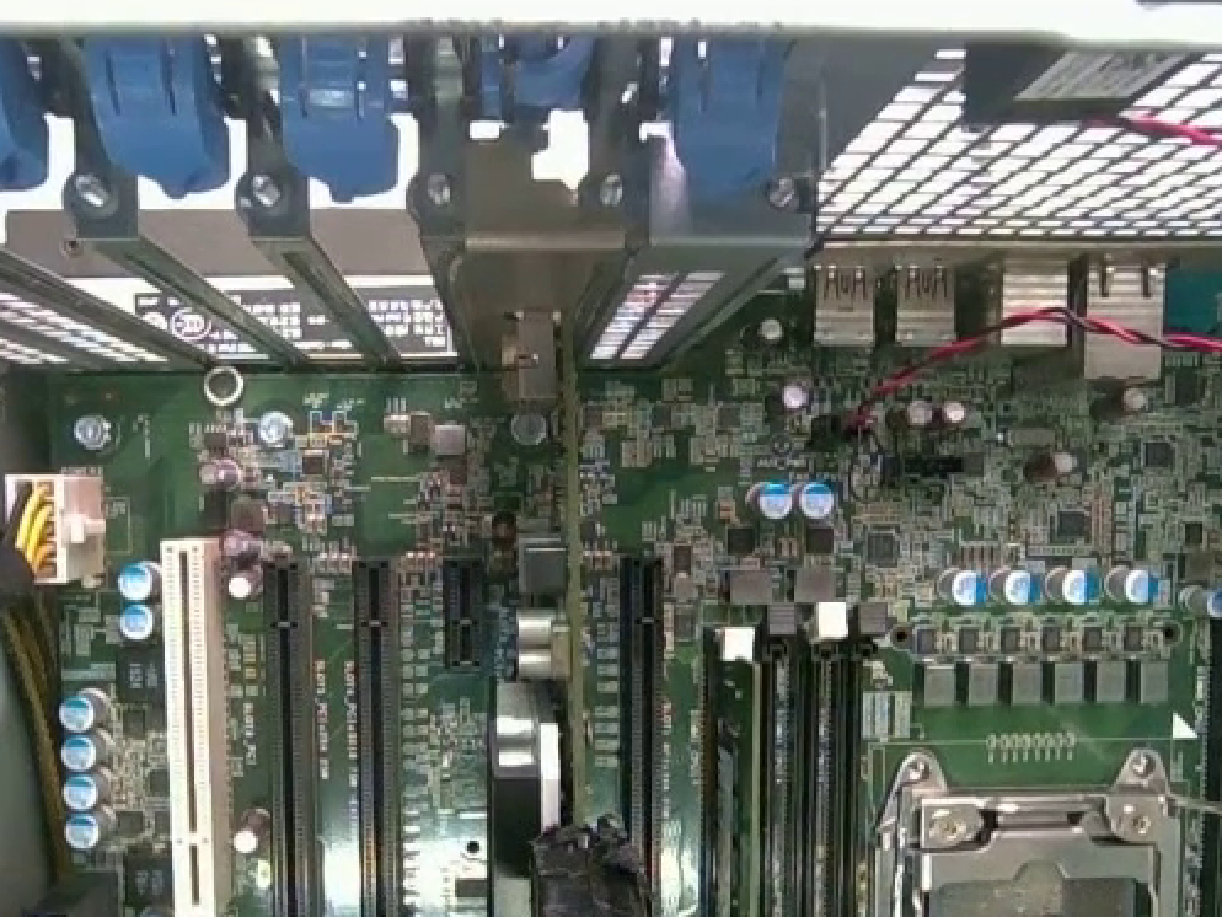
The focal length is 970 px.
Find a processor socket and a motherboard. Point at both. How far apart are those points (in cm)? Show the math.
Processor socket: pixel (1026, 901), depth ≈ 23.3 cm
Motherboard: pixel (869, 662), depth ≈ 22.9 cm
Gap in the image plane ≈ 7.1 cm
Depth gap = 23.3 − 22.9 = 0.4 cm
Straight-line distance = √(gap in the image plane² + depth gap²) = √(7.1² + 0.4²) = 7.1 cm
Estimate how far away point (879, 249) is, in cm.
19.3
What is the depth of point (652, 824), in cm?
23.0
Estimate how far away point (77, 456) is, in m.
0.221
